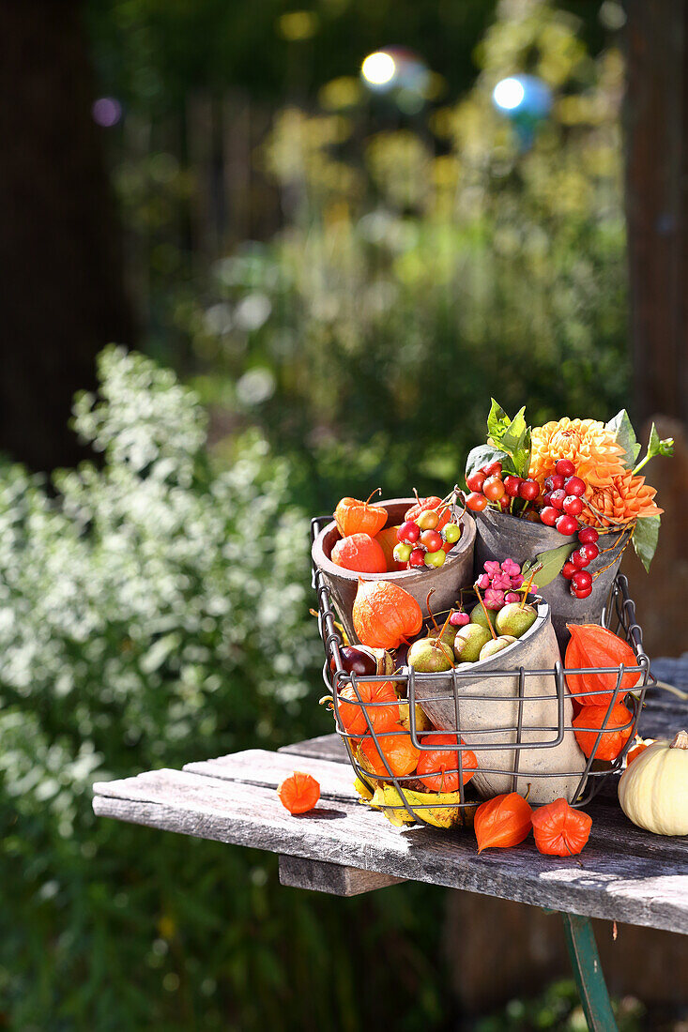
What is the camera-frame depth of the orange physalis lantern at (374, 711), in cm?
206.2
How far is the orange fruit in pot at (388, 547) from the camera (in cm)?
217.2
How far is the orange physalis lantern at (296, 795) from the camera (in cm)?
214.8
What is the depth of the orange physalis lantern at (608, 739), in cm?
209.3
